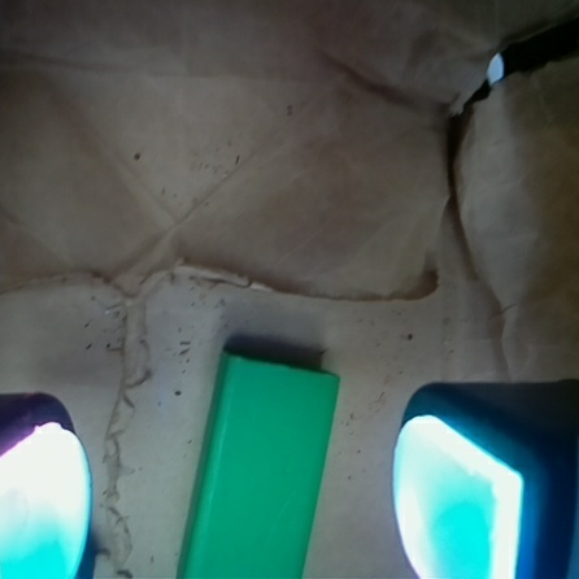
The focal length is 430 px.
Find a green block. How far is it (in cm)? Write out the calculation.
Location: (270, 416)
Endpoints: (201, 464), (318, 487)
Apparent size = sqrt((318 - 201)**2 + (487 - 464)**2) = 119 px
Actual size ~ 2.9 cm
Distance from the camera = focal length * actual size / apparent size = 430 * 2.9 / 119 = 10.5 cm
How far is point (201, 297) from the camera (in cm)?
11.5
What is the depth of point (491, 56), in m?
0.096
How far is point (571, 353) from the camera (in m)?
0.101
